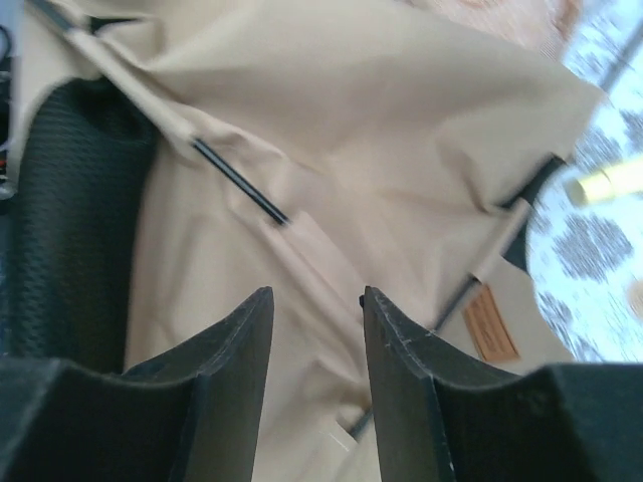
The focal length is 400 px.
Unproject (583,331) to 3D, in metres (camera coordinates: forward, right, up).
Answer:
(0.322, 0.216, -0.071)

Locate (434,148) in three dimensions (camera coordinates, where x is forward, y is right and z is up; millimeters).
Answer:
(310, 89, 77)

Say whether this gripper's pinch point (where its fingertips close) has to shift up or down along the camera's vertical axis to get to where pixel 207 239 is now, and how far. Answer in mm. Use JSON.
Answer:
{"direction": "up", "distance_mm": 23}

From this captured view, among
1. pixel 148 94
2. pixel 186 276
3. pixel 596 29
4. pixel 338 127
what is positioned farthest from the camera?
pixel 596 29

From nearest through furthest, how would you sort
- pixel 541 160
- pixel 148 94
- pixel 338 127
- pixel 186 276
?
pixel 148 94 < pixel 186 276 < pixel 338 127 < pixel 541 160

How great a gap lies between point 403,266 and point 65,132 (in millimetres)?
218

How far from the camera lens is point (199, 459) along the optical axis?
6.5cm

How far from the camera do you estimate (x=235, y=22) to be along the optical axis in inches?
8.06

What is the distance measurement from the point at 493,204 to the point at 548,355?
125 millimetres

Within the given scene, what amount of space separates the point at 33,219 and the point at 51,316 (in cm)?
4.7

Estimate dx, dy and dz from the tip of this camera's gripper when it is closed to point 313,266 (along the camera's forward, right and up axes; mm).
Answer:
(78, -3, 7)

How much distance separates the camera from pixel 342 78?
24.1 cm

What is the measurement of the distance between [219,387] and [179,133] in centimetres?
17.1

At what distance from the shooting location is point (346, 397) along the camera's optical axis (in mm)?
248

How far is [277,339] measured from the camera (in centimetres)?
23.8

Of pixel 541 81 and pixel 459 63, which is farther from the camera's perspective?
pixel 541 81

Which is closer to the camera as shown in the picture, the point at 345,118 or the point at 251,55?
the point at 251,55

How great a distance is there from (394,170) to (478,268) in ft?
0.320

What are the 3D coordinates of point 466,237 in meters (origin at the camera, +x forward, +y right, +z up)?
(0.290, 0.106, 0.006)

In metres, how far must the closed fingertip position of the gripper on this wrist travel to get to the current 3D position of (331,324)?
0.091

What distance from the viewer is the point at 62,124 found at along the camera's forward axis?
0.191 m

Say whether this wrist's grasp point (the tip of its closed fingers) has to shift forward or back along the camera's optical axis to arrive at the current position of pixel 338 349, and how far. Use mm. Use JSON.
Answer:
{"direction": "forward", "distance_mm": 87}

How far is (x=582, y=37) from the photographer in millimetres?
377

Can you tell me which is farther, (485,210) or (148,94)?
(485,210)

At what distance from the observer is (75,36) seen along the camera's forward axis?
0.193 m

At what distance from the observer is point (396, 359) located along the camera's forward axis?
0.083 m

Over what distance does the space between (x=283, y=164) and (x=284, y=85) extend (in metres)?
0.047
